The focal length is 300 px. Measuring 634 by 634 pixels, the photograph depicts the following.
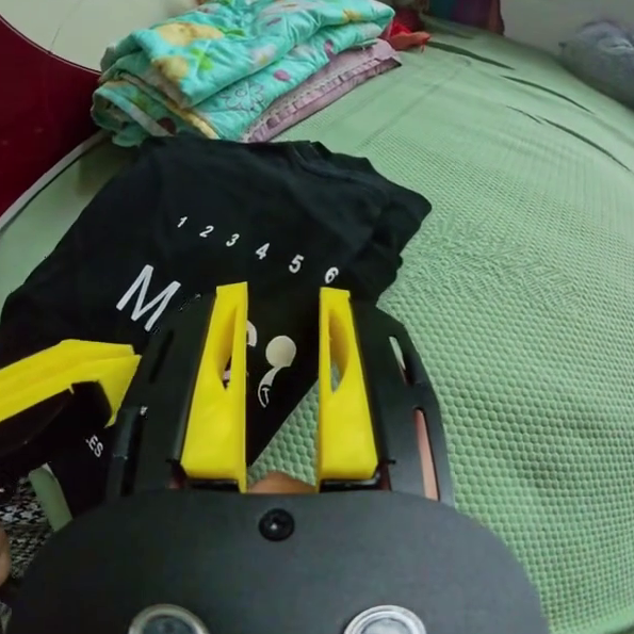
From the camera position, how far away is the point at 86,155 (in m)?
0.450

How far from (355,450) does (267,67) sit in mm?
486

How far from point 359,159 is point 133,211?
0.220 metres

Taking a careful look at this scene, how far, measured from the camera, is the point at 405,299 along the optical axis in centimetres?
24.5

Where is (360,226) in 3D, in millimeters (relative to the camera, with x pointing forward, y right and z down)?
(215, 33, -67)

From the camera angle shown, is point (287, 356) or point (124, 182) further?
point (124, 182)

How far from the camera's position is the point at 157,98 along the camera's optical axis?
0.994ft

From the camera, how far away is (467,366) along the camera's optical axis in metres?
0.209

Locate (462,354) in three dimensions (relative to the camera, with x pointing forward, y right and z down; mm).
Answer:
(214, 112, 29)

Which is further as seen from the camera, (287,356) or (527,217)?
(527,217)

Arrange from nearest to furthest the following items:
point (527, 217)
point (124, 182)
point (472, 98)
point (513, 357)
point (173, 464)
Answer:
point (173, 464)
point (513, 357)
point (124, 182)
point (527, 217)
point (472, 98)

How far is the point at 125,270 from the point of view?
209mm

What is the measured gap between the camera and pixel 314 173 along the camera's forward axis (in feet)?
0.806

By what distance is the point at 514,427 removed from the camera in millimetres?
183

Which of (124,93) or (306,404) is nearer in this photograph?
(306,404)

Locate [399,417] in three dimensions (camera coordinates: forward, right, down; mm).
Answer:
(74, 21, 26)

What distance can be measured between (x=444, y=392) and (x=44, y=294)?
35.4 cm

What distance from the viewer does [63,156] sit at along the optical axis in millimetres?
423

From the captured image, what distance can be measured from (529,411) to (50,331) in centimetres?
38.9

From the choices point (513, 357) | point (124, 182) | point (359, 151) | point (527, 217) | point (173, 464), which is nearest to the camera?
point (173, 464)

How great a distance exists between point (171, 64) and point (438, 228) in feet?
1.280

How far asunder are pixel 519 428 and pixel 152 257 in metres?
0.309

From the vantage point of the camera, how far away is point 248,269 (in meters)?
0.202
